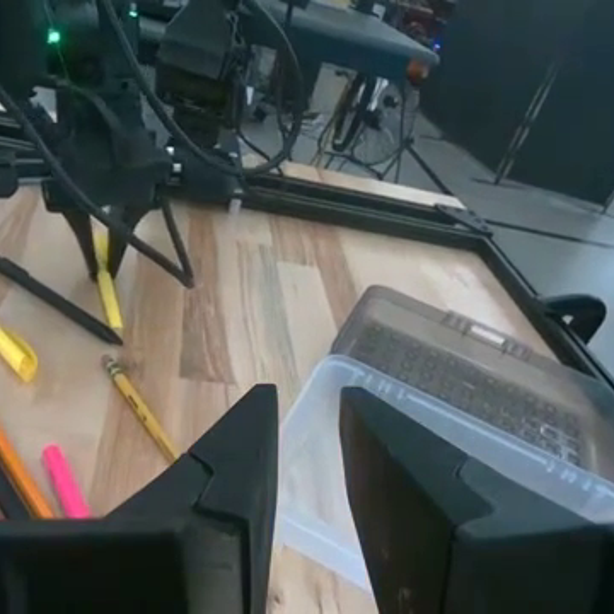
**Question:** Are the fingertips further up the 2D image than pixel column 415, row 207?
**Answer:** no

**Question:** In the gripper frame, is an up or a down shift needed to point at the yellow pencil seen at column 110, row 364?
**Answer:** down

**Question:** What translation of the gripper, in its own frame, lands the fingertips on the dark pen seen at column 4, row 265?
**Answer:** left: 20.7 cm / down: 6.0 cm / forward: 31.5 cm

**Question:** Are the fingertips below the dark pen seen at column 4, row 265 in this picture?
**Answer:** yes

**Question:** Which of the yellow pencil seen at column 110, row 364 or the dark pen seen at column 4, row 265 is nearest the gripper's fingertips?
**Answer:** the yellow pencil

